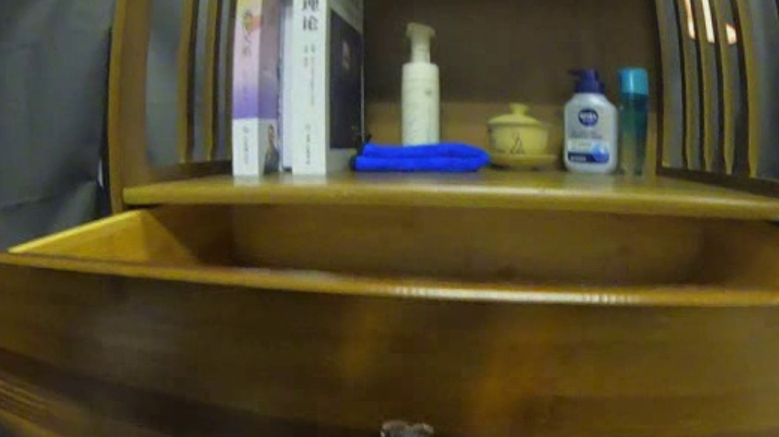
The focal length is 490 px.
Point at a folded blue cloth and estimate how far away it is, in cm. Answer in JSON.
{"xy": [420, 156], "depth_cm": 49.4}
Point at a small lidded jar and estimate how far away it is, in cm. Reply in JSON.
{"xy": [520, 136], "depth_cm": 51.4}
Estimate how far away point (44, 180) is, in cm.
71.1
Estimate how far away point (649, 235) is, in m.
0.395
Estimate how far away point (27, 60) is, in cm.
65.4
